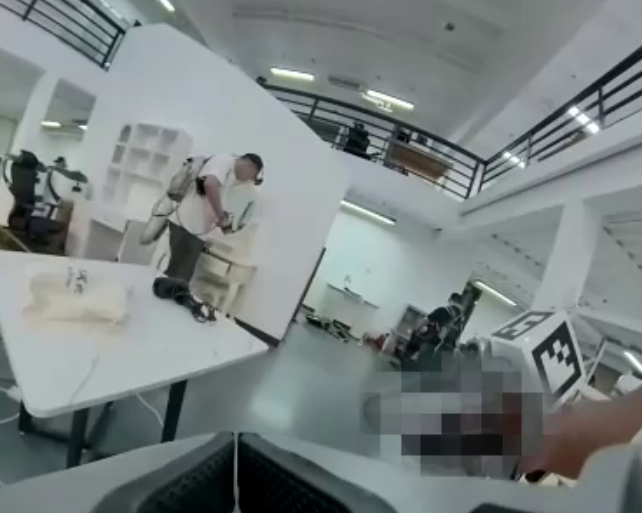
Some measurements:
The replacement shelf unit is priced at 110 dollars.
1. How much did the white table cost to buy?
The photo can't show what the table cost, so I can't tell.
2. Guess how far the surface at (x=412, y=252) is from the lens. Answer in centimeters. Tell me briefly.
That's 567cm.
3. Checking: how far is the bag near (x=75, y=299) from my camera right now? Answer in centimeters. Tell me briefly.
Around 40cm.
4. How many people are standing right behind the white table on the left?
One person is standing there.
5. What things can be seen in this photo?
In view are a white table with a plastic bag and a dark item on it, a person in a cap with a backpack, a white shelf unit, black railings, ceiling lights and a black-and-white marker.
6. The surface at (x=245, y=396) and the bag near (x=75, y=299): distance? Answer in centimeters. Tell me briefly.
Best guess: 155cm.
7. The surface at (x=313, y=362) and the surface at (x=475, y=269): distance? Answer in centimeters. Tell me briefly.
They're about 438cm apart.
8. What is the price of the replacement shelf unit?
110 dollars
